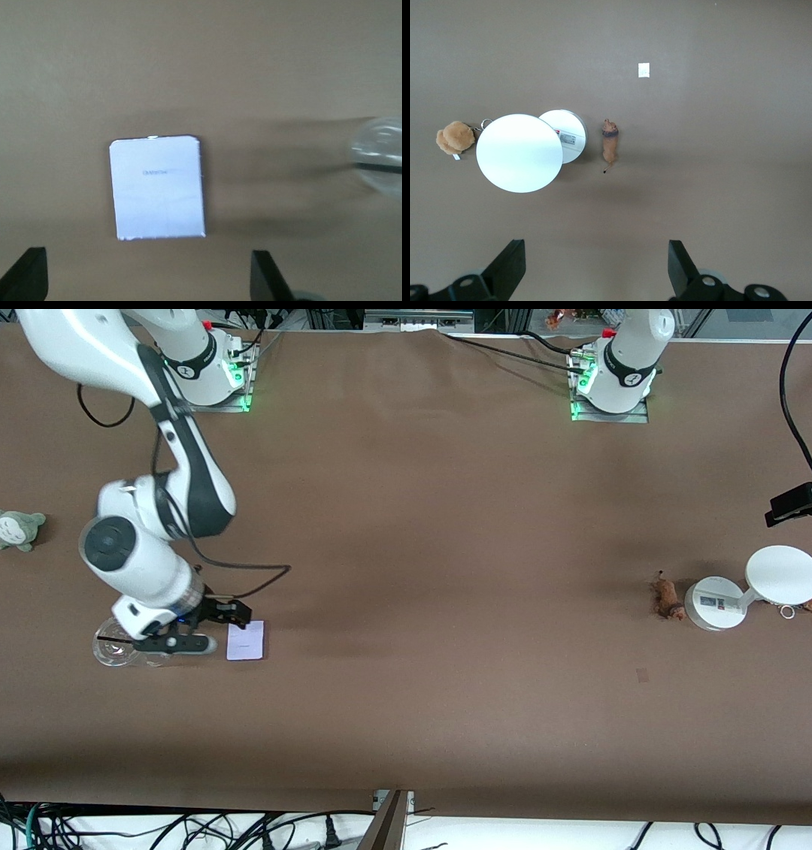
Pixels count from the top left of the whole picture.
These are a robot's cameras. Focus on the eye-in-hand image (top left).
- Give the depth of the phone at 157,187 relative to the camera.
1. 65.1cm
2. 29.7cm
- 2.
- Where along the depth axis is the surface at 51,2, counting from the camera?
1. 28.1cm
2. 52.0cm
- 1.
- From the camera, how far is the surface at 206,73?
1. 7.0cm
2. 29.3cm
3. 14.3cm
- 2.
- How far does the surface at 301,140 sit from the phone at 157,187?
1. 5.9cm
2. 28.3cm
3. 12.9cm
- 3.
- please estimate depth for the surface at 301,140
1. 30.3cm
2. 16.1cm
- 1.
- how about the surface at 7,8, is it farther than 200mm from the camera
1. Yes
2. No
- 1.
